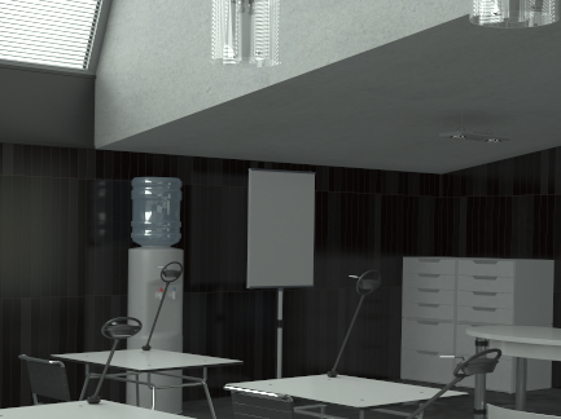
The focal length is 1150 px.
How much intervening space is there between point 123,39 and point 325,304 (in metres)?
3.19

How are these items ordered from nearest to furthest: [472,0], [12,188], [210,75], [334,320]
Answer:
[472,0] → [210,75] → [12,188] → [334,320]

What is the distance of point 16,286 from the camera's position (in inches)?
321

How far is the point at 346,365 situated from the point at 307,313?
27.9 inches

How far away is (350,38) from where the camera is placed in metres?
6.71

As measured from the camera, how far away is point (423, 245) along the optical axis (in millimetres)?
11143

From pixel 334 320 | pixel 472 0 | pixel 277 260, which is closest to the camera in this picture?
pixel 472 0

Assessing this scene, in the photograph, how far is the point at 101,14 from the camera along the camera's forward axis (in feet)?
27.9

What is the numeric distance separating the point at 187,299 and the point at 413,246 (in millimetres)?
2776

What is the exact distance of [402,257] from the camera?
10945 mm

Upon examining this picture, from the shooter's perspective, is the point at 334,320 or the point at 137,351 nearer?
the point at 137,351

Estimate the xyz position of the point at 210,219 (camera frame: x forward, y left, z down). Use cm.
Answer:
(937, 57, 8)

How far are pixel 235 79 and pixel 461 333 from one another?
3.99 m

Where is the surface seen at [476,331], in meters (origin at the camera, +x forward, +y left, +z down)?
(7.47, -1.28, 0.80)

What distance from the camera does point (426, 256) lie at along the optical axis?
11.2 m

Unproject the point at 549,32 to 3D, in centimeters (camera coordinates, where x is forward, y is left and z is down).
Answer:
(659, -153, -100)

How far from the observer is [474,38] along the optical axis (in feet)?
21.5

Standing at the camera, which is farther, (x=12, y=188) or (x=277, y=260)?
(x=277, y=260)

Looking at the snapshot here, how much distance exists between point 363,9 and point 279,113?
4.95ft

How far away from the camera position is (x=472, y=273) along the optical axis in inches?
405

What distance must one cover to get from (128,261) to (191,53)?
1720mm

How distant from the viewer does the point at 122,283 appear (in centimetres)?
877
